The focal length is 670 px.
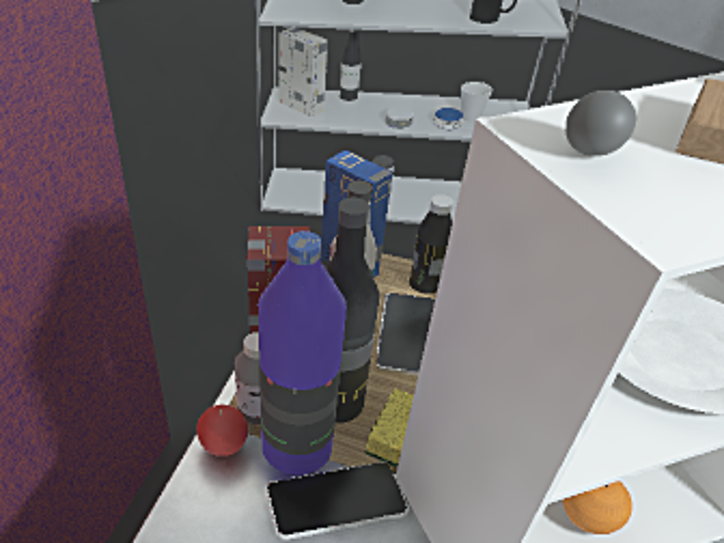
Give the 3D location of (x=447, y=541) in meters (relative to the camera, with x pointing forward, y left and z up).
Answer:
(0.693, -0.088, -0.279)

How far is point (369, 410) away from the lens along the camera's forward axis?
2.846 feet

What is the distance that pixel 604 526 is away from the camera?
724 millimetres

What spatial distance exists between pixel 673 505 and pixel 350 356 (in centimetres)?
39.5

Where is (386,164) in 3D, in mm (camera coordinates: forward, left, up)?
(2324, -75, 350)

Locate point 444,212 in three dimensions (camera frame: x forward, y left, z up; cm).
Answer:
(97.8, -11.1, 8.0)

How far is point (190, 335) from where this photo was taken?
1853 millimetres

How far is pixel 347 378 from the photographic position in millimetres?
793

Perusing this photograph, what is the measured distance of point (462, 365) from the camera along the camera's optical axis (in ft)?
1.947

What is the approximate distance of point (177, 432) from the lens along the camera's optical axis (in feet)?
5.206

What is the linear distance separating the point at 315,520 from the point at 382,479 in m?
0.097

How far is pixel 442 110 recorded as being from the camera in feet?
7.246

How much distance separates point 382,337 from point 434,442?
302mm

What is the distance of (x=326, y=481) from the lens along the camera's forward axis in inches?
30.19

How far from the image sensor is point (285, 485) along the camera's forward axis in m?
0.756
